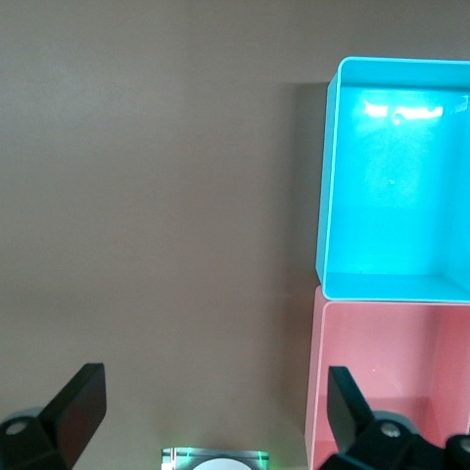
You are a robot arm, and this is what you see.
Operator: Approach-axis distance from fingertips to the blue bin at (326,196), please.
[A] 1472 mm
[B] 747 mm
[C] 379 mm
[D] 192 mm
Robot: C
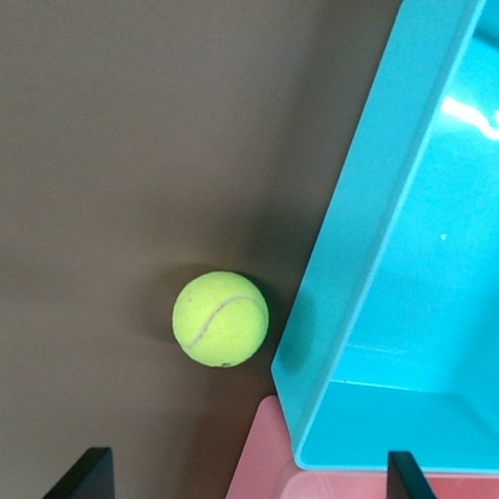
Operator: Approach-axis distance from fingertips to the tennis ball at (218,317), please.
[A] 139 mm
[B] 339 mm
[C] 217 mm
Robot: A
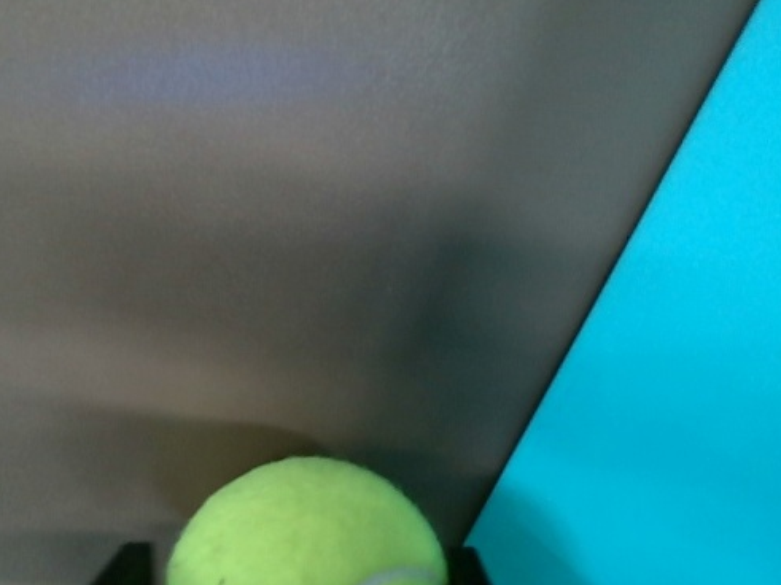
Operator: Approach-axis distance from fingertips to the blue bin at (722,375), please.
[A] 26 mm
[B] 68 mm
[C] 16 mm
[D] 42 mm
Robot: D
